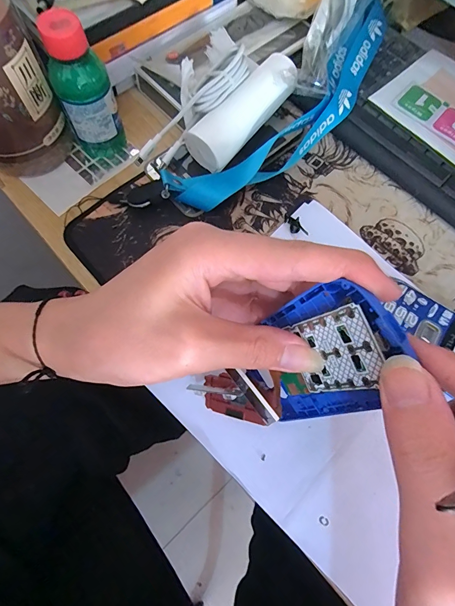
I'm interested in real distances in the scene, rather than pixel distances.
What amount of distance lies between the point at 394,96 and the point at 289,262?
0.930 ft

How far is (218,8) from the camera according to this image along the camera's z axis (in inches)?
13.13

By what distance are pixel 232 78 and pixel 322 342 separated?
0.25 meters

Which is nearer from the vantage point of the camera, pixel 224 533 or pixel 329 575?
pixel 329 575

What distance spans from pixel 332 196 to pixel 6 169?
0.933ft

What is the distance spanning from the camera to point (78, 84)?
0.833 feet

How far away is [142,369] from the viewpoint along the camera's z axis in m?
0.15

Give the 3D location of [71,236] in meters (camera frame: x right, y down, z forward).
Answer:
(-0.130, -0.056, 0.287)

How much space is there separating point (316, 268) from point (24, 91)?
0.790 feet

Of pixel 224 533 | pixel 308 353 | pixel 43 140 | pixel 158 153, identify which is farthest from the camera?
pixel 224 533

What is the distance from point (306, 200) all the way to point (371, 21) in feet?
0.66

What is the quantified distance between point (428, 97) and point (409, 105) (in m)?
0.02

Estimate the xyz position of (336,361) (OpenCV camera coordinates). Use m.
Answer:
(0.050, 0.027, 0.158)

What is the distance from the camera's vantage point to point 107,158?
1.050 ft

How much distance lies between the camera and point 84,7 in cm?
27.1

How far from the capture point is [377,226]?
0.30 m

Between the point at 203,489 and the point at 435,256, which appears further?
the point at 203,489

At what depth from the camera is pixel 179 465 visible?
3.100 ft

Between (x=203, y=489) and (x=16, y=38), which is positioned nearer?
(x=16, y=38)

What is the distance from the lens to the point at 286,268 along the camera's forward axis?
0.14 m

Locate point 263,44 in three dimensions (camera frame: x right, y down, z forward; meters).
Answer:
(0.035, -0.253, 0.333)

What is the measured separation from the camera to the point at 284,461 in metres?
0.24

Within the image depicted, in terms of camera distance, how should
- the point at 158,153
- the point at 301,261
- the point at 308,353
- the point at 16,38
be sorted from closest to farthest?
the point at 301,261 → the point at 308,353 → the point at 16,38 → the point at 158,153
